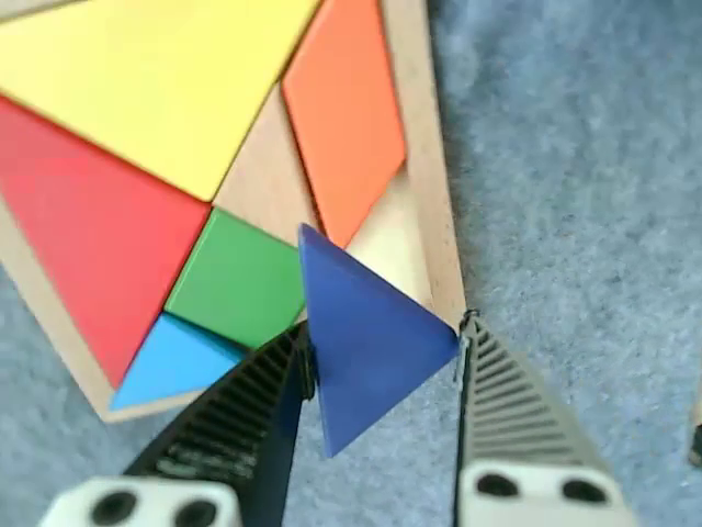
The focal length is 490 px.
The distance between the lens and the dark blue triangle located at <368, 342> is 4.6 in.
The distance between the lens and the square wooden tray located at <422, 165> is 5.1 in.
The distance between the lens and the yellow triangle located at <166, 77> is 4.5 in.
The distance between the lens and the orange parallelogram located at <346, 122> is 4.7 in.
